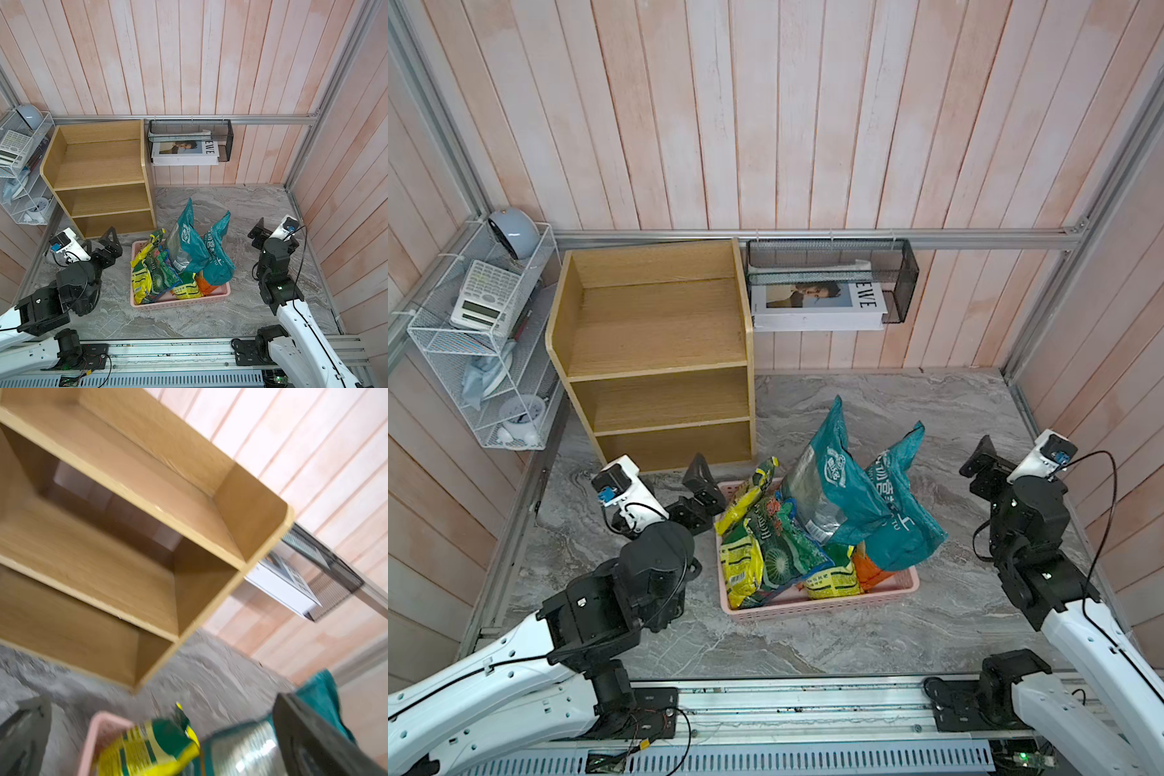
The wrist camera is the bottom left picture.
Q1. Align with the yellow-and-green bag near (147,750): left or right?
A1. left

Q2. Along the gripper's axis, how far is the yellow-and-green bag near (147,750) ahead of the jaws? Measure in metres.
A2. 0.095

